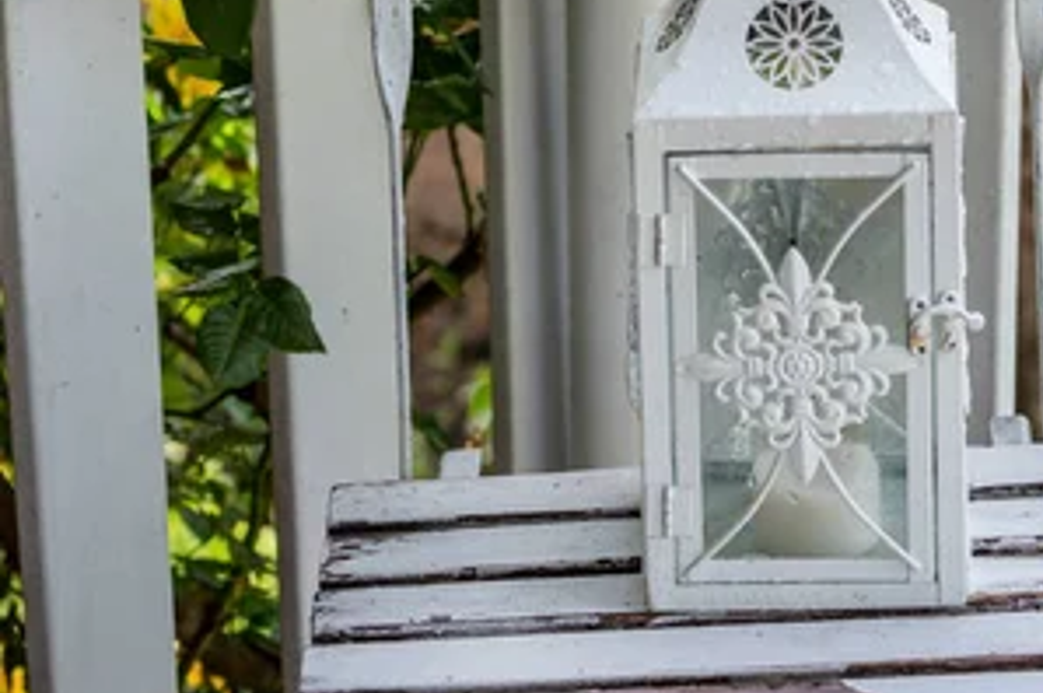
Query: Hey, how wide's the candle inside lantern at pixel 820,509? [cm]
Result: 6.7 centimeters
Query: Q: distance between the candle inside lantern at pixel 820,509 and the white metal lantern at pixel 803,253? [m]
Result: 0.128 meters
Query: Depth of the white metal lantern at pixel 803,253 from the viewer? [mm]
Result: 2127 millimeters
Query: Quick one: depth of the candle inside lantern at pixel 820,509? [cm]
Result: 215.4 centimeters
